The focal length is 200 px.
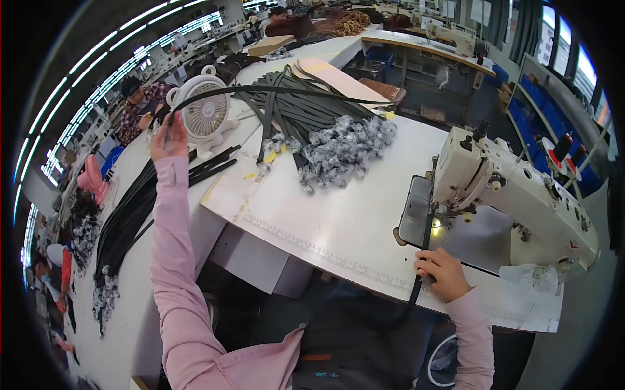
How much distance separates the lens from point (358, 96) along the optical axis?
64.4 centimetres

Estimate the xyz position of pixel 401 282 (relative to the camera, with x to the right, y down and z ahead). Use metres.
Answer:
(0.159, 0.153, 0.343)

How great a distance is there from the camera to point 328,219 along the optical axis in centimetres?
42.8

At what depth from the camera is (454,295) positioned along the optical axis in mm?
280

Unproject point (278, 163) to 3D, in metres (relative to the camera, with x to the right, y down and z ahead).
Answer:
(-0.110, -0.109, 0.520)

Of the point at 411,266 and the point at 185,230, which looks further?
the point at 411,266

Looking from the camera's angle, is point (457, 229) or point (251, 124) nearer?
point (457, 229)

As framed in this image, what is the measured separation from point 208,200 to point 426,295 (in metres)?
0.578

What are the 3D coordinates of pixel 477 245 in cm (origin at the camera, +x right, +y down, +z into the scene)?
(38.5, 10.3, 36.6)

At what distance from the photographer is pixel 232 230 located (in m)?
0.723

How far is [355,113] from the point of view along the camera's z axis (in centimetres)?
51.2

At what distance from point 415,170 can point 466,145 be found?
25.7cm

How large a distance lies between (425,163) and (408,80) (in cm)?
186.5

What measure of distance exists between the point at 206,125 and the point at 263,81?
42.3 centimetres

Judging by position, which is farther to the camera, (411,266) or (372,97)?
(372,97)

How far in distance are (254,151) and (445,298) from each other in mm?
611

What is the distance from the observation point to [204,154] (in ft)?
1.858

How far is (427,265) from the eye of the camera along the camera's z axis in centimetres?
32.1

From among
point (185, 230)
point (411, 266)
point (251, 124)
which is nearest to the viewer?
point (185, 230)

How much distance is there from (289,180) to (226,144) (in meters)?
0.312

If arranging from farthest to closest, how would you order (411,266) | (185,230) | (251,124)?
(251,124) > (411,266) > (185,230)

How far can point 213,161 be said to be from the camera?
55.5 cm

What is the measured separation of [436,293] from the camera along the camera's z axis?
0.301 metres
